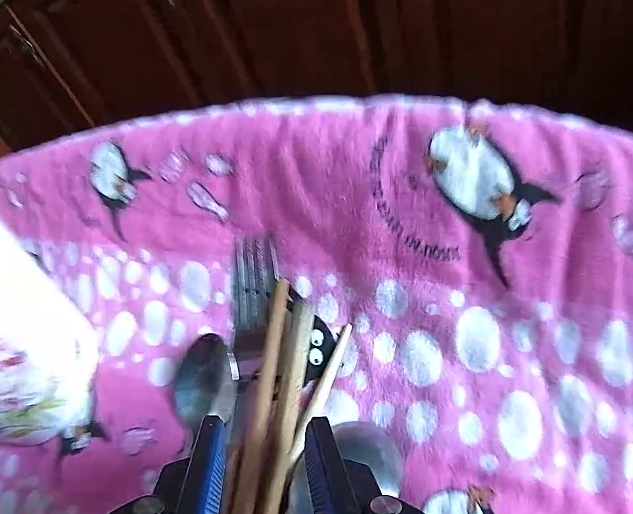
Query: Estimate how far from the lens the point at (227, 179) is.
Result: 0.187 m
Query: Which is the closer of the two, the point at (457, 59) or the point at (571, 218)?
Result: the point at (571, 218)
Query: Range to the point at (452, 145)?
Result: 0.150 m
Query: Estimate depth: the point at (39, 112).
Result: 0.896 m
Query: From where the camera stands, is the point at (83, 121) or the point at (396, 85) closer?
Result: the point at (396, 85)
